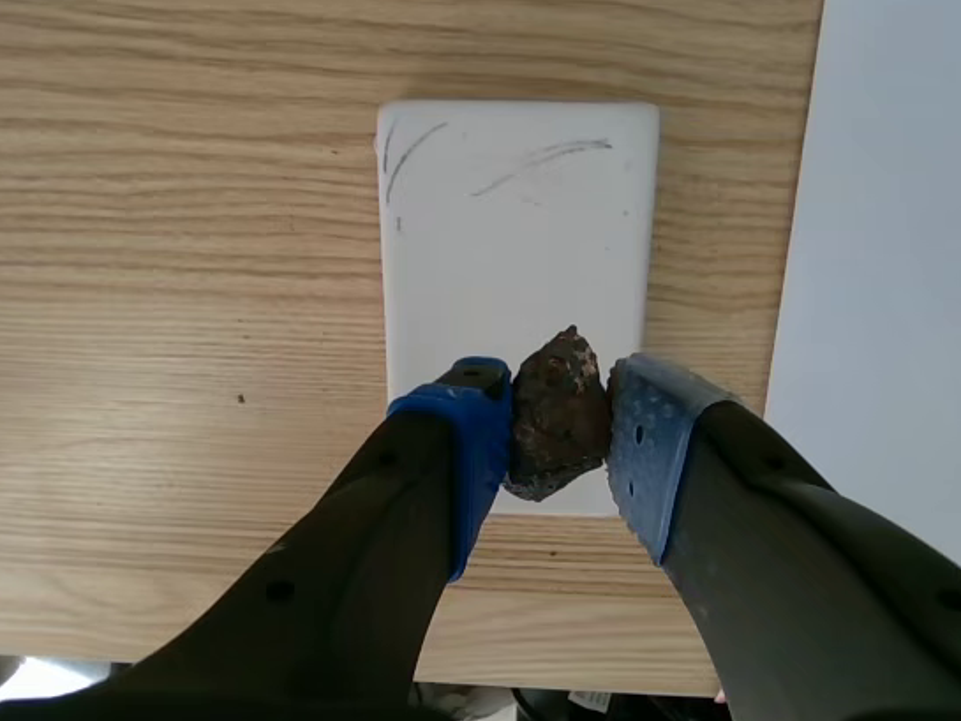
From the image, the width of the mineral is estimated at 2 cm.
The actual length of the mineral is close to 3 cm.
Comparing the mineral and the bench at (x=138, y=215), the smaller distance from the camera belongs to the mineral.
